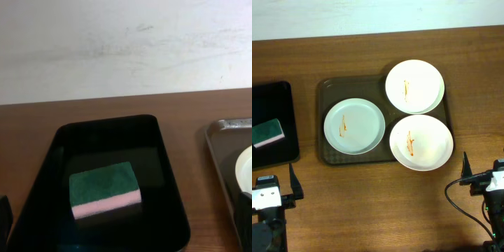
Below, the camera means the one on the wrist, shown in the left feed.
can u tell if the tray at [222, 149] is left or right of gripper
right
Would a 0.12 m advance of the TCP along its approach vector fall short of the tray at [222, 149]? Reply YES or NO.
YES.
